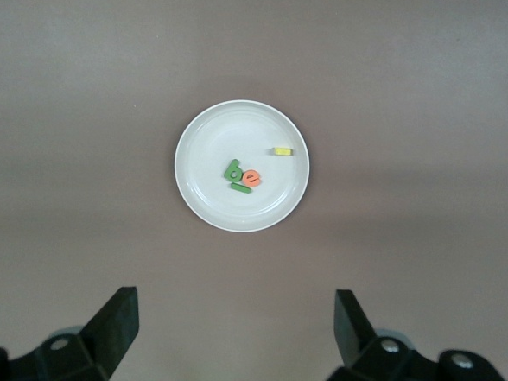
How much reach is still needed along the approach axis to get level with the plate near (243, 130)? around 0.345 m
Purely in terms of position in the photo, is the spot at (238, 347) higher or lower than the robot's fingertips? lower
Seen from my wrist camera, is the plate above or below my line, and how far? up by 0.086 m
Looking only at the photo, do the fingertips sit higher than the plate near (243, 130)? no
